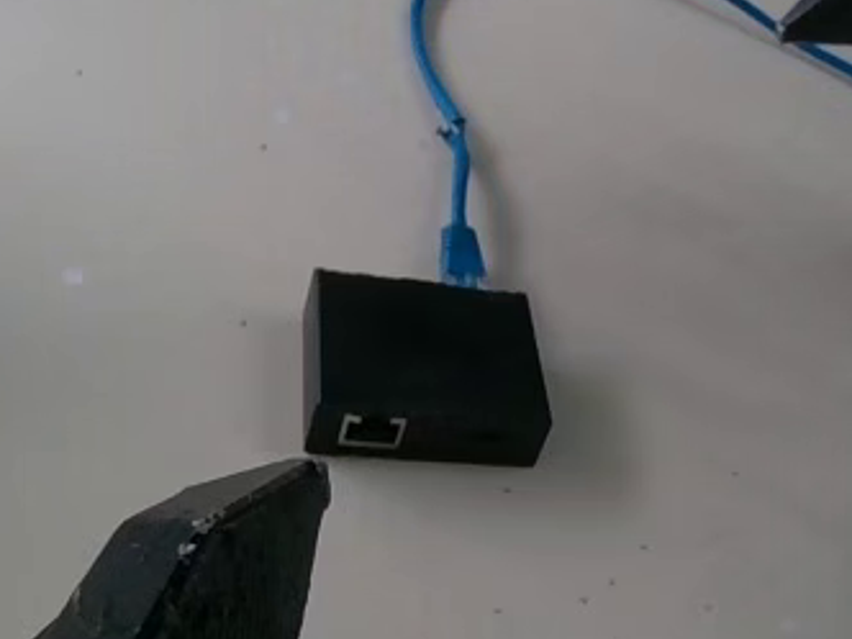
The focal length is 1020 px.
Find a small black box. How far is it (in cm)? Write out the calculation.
Pixel: (424, 370)
Endpoints: (306, 360), (542, 377)
Apparent size = sqrt((542 - 306)**2 + (377 - 360)**2) = 237 px
True size ~ 5.6 cm
Distance = focal length * true size / apparent size = 1020 * 5.6 / 237 = 24.1 cm
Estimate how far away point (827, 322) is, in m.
0.330
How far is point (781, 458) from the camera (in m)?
0.281
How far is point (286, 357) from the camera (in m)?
0.249
